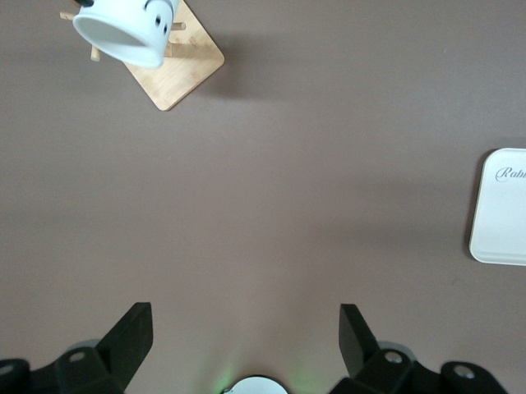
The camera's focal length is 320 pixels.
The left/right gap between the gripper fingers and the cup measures 12.7 cm left.
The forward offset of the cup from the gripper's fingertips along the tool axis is 17.5 cm.
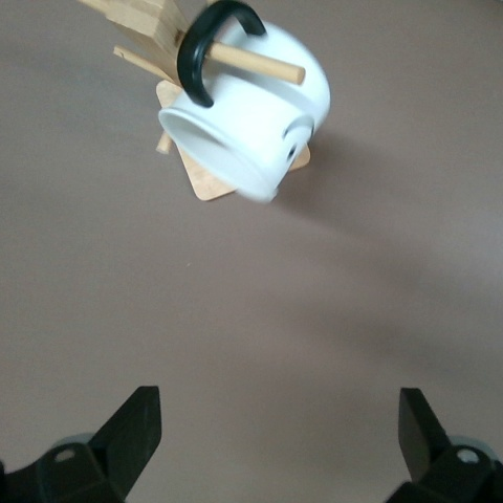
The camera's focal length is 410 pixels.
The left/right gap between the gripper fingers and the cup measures 2.5 cm left.
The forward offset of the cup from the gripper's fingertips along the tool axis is 9.4 cm.
